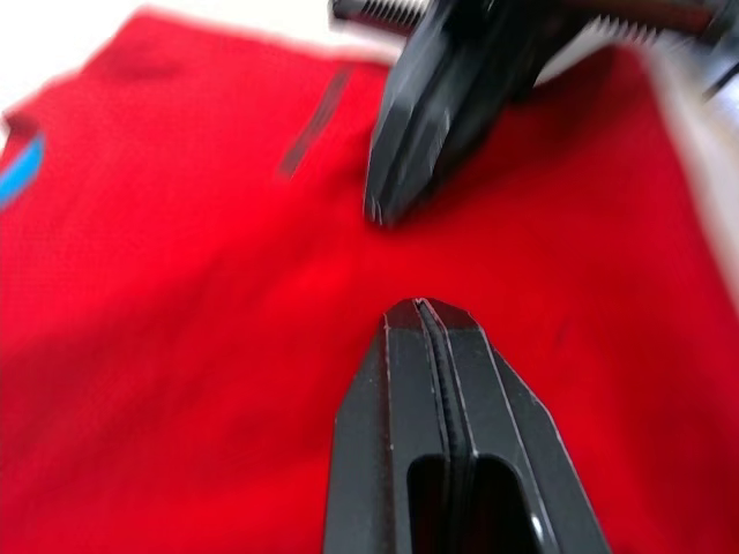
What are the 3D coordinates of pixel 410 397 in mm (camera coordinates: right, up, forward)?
(5, -16, 61)

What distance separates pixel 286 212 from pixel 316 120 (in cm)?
3.5

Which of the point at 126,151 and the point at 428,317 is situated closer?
the point at 428,317

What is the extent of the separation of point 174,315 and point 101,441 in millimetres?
25

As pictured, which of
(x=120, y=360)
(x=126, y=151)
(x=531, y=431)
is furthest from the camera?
(x=126, y=151)

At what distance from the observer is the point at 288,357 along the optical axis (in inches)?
3.49

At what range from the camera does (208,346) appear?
88mm

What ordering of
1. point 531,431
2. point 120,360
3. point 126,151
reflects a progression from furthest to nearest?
point 126,151, point 120,360, point 531,431

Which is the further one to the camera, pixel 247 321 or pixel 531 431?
pixel 247 321

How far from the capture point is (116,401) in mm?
82

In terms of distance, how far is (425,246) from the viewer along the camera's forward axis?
10.6 cm

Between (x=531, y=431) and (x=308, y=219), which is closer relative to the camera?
(x=531, y=431)

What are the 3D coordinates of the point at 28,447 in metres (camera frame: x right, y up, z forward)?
(-0.058, -0.029, 0.077)

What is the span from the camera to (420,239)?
4.23 inches

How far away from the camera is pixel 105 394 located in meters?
0.082

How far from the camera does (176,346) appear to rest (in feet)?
0.286

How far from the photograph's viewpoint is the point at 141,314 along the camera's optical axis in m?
0.089

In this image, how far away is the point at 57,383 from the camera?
0.267 feet

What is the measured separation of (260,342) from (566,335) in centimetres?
6.4

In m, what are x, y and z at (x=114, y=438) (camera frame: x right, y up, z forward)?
(-0.045, -0.029, 0.079)

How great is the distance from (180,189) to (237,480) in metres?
0.069

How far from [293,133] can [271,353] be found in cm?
6.3

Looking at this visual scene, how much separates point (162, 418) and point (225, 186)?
0.181ft
